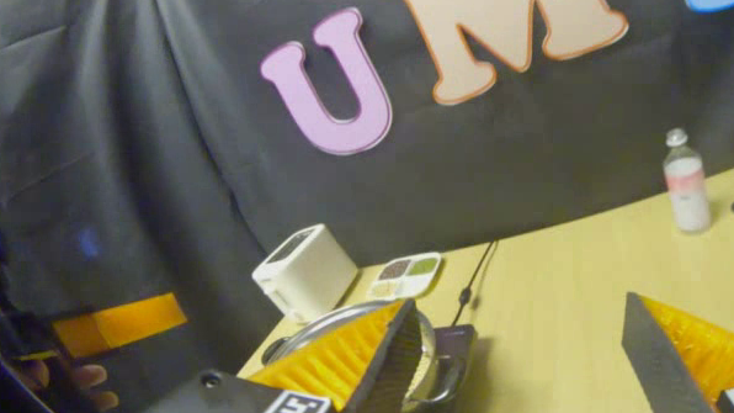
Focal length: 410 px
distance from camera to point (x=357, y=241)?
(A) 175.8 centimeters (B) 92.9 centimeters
B
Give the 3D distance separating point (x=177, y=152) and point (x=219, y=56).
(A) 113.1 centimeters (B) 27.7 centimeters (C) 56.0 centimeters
B
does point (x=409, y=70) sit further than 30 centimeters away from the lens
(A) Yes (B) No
A
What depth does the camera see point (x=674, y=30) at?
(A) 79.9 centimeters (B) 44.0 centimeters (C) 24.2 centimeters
B
